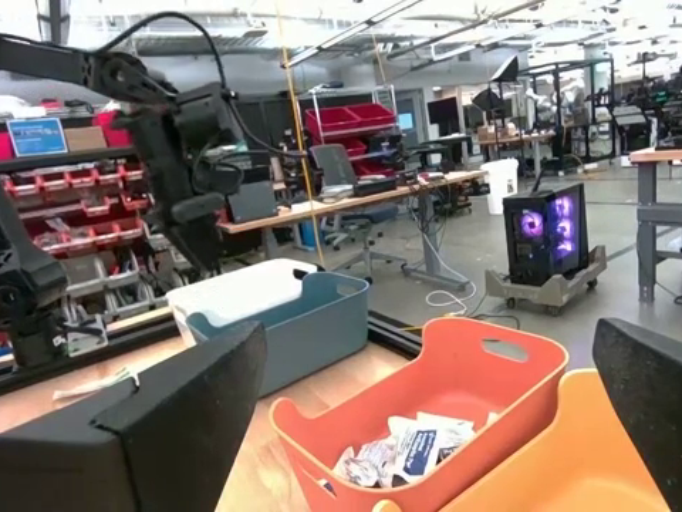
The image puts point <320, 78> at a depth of four hundred ninety-five centimetres.
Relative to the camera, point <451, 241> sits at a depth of three hundred ninety-two centimetres.
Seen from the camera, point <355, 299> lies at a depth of fifty-five centimetres.
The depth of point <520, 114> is four hundred seventy-four centimetres.
